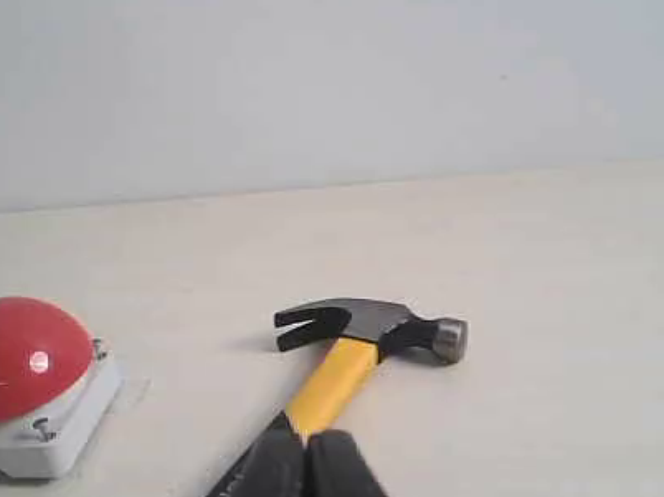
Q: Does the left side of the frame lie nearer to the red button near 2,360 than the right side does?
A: yes
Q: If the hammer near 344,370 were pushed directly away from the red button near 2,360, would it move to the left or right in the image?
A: right
